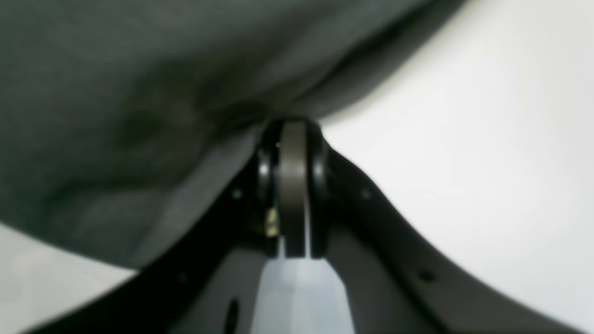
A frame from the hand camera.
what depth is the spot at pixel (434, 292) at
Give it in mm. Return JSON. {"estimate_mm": 54}
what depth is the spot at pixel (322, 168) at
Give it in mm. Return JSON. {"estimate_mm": 91}
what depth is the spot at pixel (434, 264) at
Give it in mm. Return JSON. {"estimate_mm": 60}
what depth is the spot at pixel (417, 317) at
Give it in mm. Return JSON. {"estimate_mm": 51}
